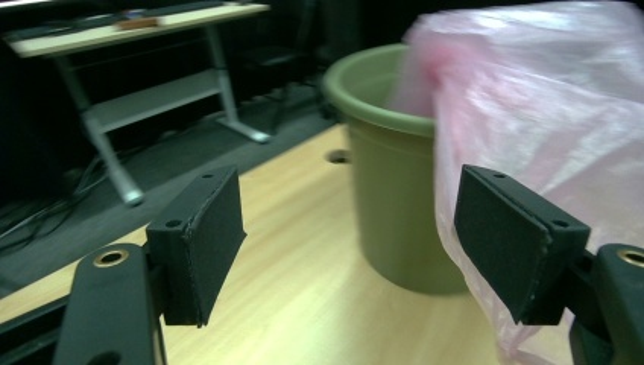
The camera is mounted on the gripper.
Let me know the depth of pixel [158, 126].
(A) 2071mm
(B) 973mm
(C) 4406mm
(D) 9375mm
(A) 2071mm
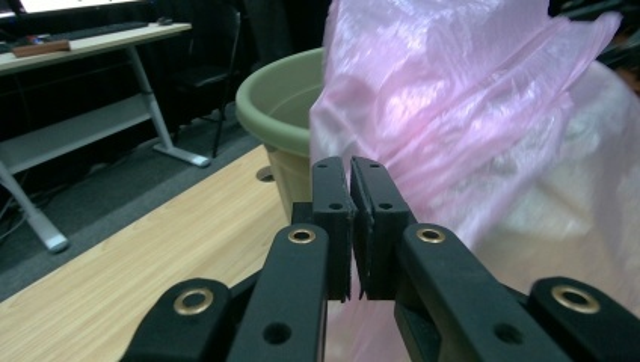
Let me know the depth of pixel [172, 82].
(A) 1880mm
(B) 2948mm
(A) 1880mm
